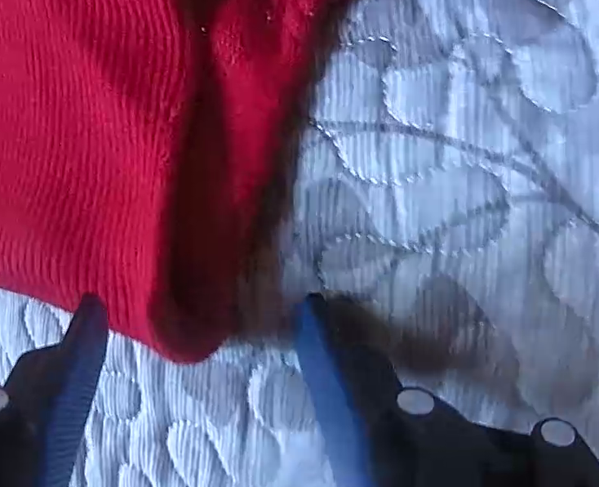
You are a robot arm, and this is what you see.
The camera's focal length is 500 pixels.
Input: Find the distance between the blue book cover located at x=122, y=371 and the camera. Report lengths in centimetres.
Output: not in view
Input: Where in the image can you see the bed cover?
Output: x=565, y=57
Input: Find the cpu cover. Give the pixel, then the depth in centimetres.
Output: not in the image
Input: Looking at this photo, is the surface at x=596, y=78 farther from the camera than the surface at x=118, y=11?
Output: nope
